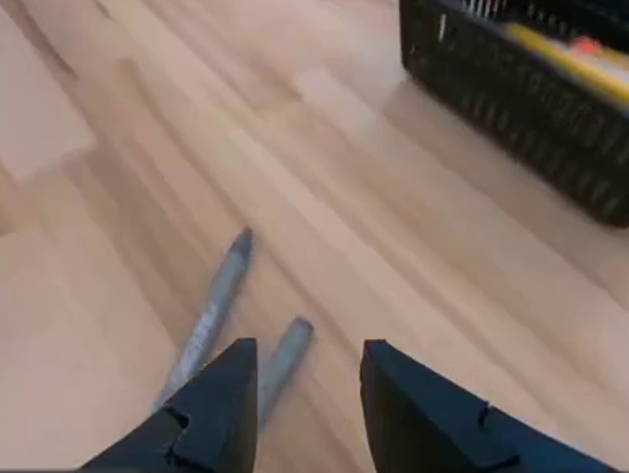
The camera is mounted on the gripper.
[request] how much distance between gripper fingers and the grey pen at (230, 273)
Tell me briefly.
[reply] Looks like 96 millimeters.
